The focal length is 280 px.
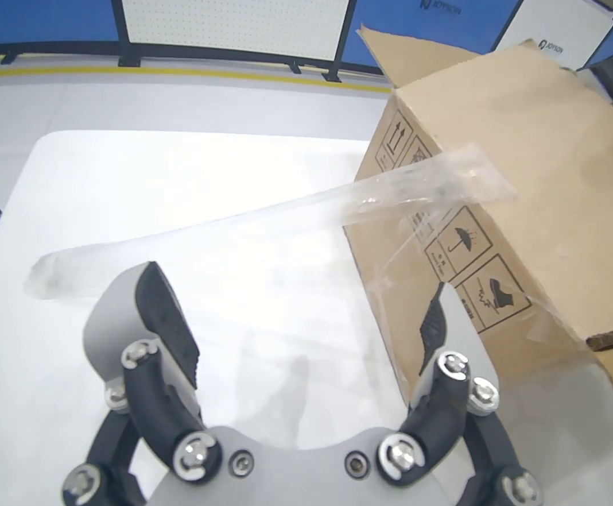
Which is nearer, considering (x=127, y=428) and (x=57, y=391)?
(x=127, y=428)

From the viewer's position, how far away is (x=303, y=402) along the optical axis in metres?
0.22

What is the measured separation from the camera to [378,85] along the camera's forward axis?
8.129 feet

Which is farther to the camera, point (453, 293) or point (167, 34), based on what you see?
point (167, 34)

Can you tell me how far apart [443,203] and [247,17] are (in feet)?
7.68

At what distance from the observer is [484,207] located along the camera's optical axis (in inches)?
6.41

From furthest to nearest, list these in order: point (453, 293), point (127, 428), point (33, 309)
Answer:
point (33, 309) → point (453, 293) → point (127, 428)

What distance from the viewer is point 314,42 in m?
2.10

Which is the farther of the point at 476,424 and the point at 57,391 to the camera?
the point at 57,391

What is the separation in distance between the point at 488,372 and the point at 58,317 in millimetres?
307

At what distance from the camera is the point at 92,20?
163.2 cm

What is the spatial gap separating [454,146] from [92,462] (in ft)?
0.80

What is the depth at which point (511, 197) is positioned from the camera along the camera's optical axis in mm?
168

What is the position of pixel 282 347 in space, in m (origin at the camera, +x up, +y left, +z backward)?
(-0.087, 0.022, -0.247)

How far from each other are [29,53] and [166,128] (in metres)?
1.23

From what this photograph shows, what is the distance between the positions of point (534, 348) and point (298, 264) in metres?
0.22

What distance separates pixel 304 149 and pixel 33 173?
0.36 metres

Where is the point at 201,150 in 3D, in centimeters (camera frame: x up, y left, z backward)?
(14.8, 15.0, -39.5)

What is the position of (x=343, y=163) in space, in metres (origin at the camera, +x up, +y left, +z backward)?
(0.141, -0.059, -0.447)

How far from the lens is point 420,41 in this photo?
318 mm

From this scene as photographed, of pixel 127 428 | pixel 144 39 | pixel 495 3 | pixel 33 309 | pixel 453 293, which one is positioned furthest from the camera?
pixel 495 3

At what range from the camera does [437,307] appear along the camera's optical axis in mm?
111

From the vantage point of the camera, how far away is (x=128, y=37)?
1.76 meters
